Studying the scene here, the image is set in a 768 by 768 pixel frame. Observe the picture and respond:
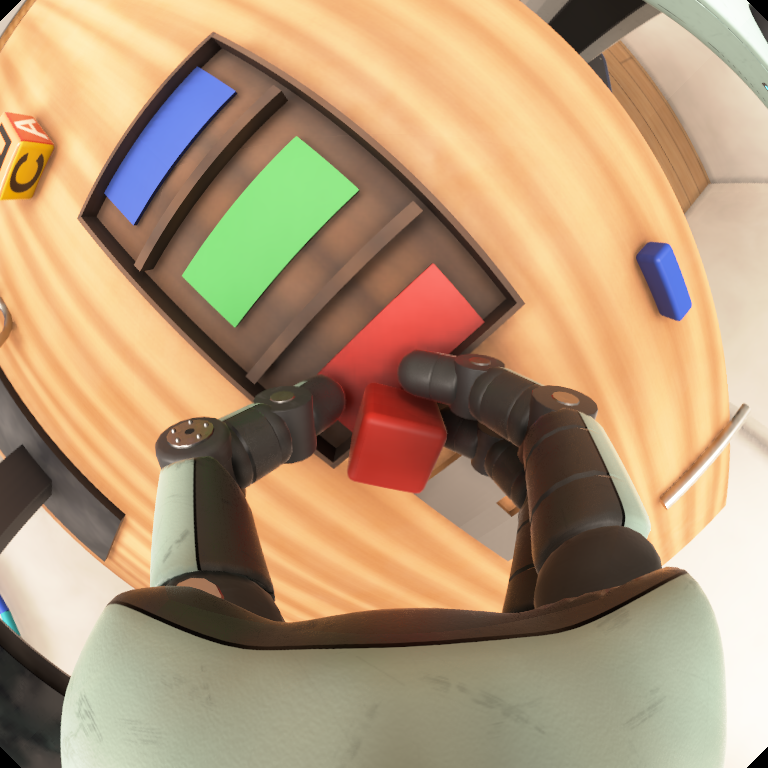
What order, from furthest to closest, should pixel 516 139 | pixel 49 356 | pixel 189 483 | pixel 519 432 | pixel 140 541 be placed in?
pixel 140 541 > pixel 49 356 > pixel 516 139 > pixel 519 432 > pixel 189 483

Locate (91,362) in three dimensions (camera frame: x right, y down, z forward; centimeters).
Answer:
(-21.6, -1.6, 16.4)

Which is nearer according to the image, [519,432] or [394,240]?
[519,432]

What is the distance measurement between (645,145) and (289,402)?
257 mm

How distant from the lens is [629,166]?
11.9 cm

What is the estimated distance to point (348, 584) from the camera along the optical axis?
0.825 ft

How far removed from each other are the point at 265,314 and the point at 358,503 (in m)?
0.138

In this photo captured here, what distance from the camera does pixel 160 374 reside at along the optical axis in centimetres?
16.9

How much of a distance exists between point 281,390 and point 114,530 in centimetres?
30.1

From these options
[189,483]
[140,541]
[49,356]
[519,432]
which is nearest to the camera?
[189,483]

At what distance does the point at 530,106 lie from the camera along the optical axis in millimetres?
111

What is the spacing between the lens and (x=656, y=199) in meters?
0.125

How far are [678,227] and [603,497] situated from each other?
0.723ft

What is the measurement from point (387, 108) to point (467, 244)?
8.3 cm

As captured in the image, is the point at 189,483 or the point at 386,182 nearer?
the point at 189,483

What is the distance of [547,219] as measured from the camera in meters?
0.138

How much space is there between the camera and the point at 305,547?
0.751ft

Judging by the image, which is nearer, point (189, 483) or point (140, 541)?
point (189, 483)

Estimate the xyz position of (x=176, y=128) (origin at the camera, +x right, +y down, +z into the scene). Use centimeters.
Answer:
(-10.8, -13.4, 10.2)

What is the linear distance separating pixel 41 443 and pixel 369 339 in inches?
13.94

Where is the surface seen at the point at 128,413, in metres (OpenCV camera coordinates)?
(-0.188, 0.022, 0.181)

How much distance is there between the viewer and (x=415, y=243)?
13.7 centimetres

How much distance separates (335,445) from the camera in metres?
0.180
